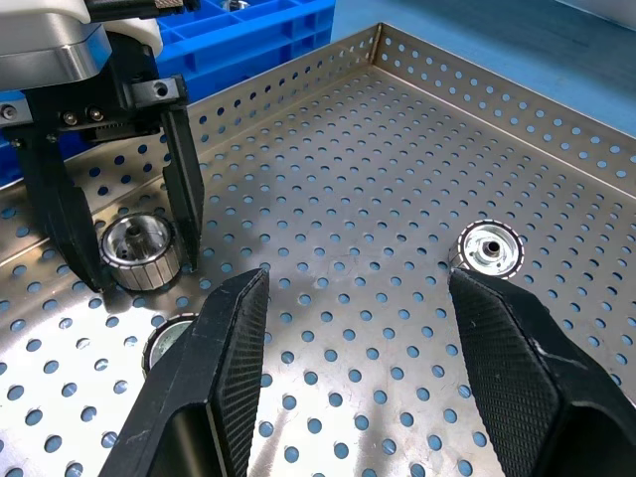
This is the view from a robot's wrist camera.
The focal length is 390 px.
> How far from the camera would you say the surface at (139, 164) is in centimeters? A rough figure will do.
24
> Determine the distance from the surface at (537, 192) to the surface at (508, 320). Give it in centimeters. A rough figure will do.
26
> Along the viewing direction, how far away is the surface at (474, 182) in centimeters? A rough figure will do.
29
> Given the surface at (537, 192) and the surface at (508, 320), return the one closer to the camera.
surface at (508, 320)
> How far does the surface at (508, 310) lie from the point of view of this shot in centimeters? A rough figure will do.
8
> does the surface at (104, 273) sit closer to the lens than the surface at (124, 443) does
No.
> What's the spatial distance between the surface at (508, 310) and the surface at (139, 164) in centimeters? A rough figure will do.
22
